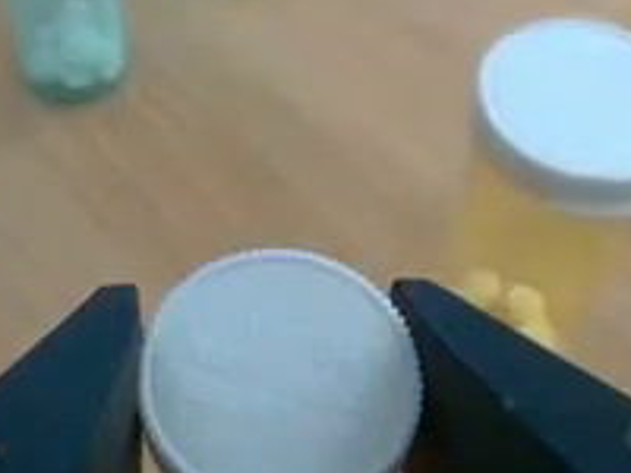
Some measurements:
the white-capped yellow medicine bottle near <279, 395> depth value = 0.093 metres.
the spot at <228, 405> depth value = 0.092 metres.
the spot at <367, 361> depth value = 0.096 metres.
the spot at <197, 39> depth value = 0.218 metres.
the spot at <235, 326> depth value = 0.096 metres.
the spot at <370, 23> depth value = 0.223 metres.
